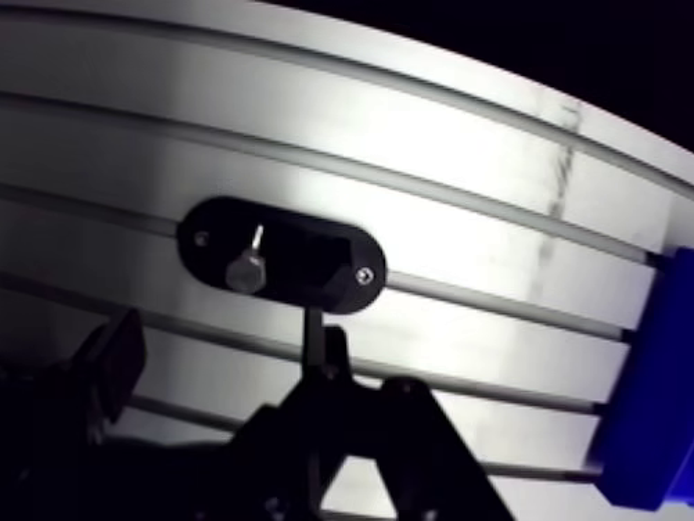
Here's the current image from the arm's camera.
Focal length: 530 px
The surface at [360, 277] has a depth from the camera of 26.1 centimetres.
In camera coordinates, the surface at [27, 151] has a depth of 24.3 centimetres.
The depth at the surface at [406, 193] is 26.8 centimetres.
The distance of the surface at [689, 416] from the surface at [392, 197] is about 20.4 centimetres.
In this image, the depth of the surface at [99, 193] is roughly 25.2 centimetres.
